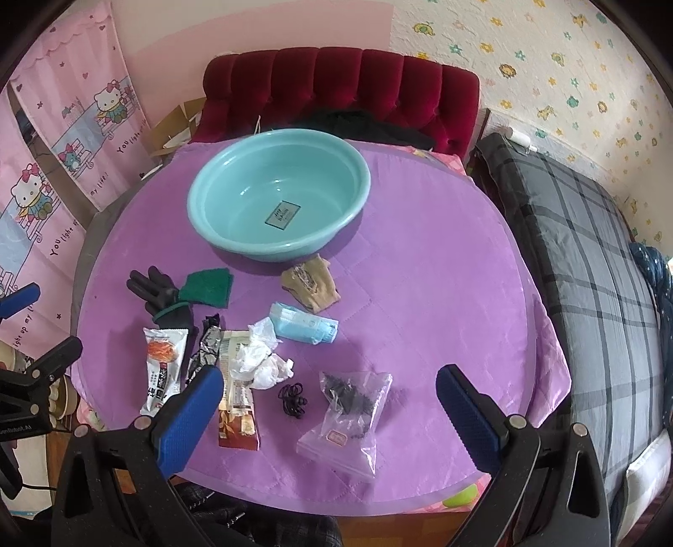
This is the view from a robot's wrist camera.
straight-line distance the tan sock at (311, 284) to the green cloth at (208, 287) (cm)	15.7
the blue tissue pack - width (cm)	3.7
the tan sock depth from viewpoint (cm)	33.1
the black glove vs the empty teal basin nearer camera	black glove
